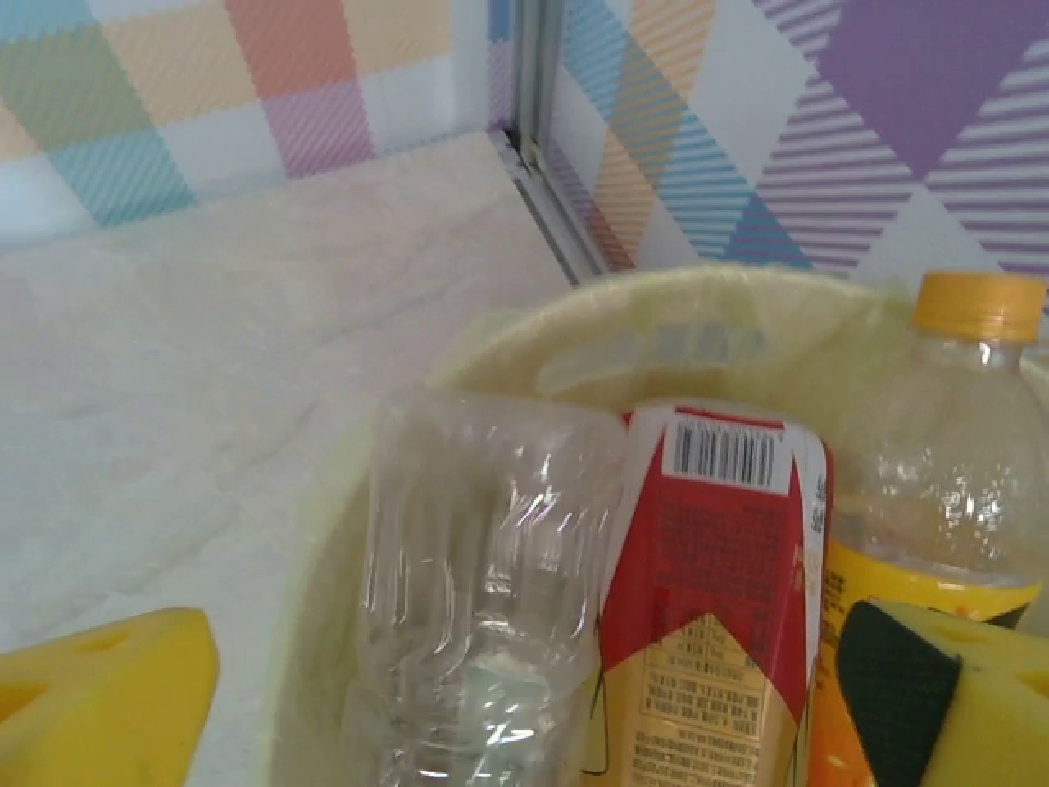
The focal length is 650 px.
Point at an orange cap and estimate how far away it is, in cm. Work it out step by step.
Location: (977, 307)
Opposite edges: (977, 340), (980, 274)
Span in the image = √((980 − 977)² + (340 − 274)²) = 66 px
Real span ≈ 1.7 cm
Distance = focal length × real span ÷ span in the image = 650 × 1.7 ÷ 66 = 16.7 cm
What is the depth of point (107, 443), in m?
0.487
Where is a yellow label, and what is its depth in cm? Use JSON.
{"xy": [858, 577], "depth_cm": 18.2}
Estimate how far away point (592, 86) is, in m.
0.564
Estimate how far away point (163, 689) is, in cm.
8.1
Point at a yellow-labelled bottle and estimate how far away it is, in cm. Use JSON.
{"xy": [941, 450], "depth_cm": 17.6}
